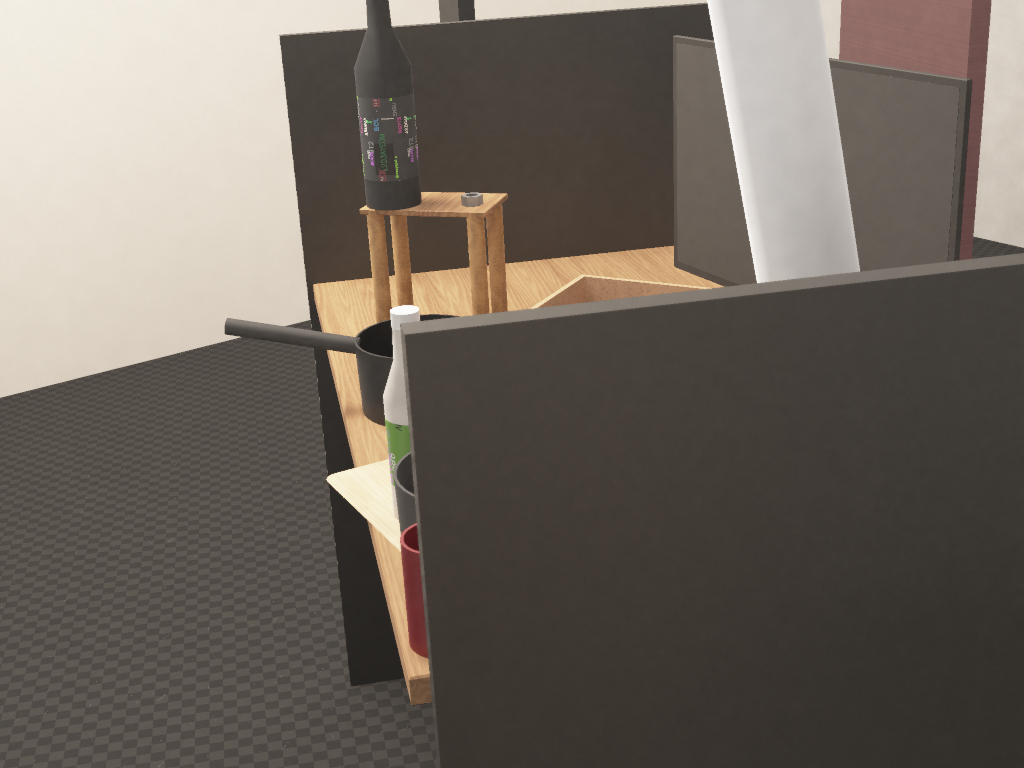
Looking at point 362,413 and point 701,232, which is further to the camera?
point 701,232

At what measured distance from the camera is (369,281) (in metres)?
2.289

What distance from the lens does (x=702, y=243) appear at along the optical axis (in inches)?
75.45

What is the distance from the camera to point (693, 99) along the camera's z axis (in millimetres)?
1861

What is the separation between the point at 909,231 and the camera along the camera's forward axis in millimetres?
1552

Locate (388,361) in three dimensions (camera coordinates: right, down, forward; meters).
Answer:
(-0.151, -0.028, 1.660)

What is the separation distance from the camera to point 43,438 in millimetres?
3795

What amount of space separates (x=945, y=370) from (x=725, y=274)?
3.492 feet

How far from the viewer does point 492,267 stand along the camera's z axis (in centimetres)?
191.1

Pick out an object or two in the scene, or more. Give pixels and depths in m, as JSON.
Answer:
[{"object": "nut", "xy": [472, 199], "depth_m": 1.821}]

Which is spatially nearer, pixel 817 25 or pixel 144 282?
pixel 817 25

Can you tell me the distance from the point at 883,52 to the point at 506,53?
4.885 feet

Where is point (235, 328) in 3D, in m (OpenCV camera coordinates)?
(-0.353, -0.071, 1.730)

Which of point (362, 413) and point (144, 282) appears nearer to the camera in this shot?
point (362, 413)

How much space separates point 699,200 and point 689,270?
0.364ft

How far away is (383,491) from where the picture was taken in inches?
60.14

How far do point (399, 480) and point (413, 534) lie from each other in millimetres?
156

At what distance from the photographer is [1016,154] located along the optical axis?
4.960 m
